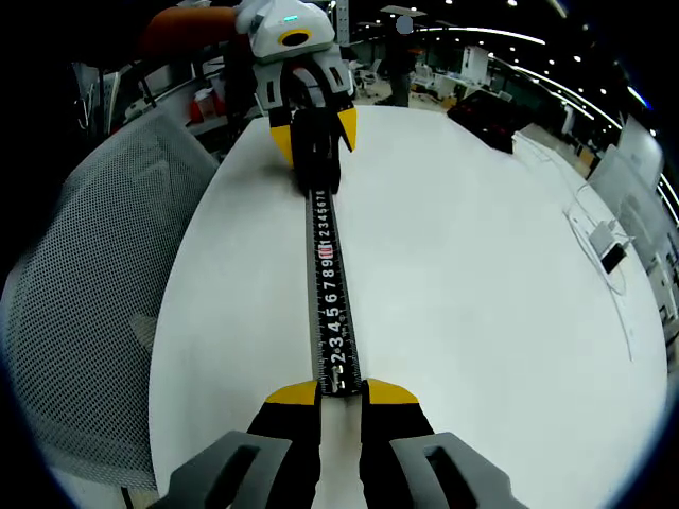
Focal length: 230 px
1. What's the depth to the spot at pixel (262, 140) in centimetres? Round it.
34
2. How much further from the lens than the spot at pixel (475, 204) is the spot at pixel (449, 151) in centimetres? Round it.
7
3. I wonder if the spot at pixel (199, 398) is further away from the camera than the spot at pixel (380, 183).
nope
